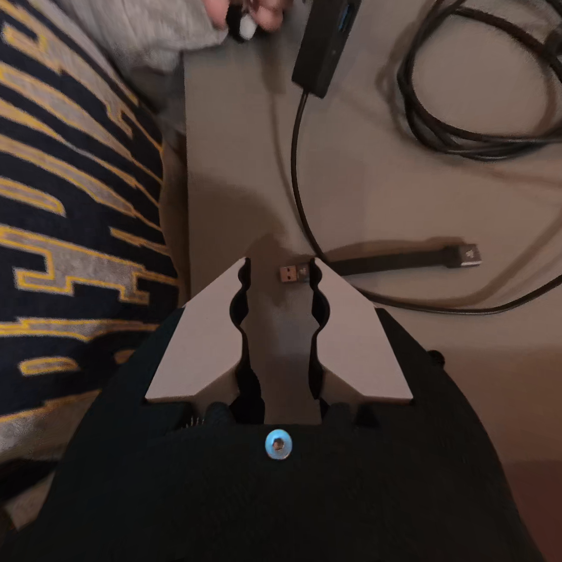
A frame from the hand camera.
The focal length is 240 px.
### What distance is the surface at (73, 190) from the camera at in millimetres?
143 mm

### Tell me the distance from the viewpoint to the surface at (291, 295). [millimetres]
180 mm

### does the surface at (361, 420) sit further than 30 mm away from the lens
yes

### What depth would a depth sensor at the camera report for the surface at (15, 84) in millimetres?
128 mm

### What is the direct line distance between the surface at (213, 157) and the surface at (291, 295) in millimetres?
143 mm

